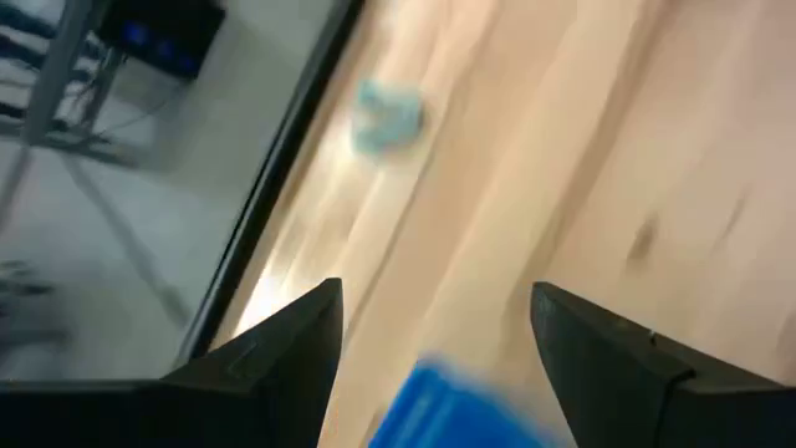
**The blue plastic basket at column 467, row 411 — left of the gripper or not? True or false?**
False.

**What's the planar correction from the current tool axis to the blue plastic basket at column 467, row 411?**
Move the gripper 31 millimeters right and 139 millimeters down.

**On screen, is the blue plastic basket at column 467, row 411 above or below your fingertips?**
The blue plastic basket at column 467, row 411 appears below the fingertips in the camera image.

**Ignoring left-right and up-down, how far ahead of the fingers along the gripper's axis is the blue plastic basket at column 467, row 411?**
The blue plastic basket at column 467, row 411: 102 millimeters.

